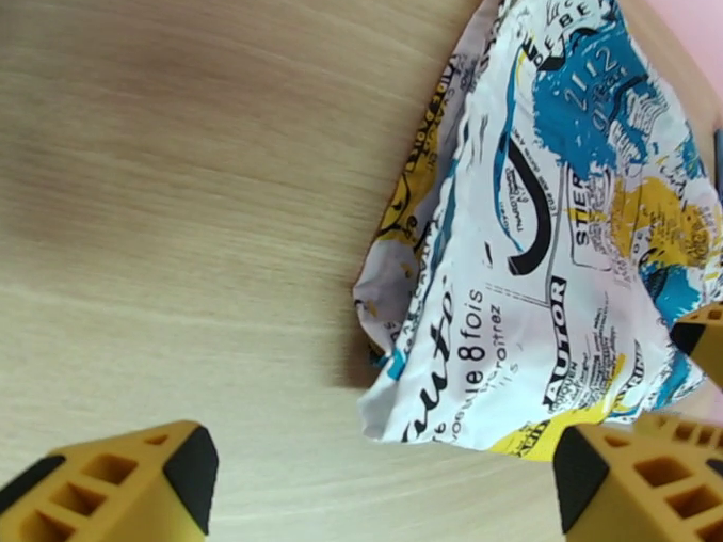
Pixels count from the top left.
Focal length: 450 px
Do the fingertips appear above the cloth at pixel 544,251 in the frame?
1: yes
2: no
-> 2
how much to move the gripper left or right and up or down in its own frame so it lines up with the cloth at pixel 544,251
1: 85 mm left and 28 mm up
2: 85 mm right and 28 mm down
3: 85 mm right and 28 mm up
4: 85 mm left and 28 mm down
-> 2
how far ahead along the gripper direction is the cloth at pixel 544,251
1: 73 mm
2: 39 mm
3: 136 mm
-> 3
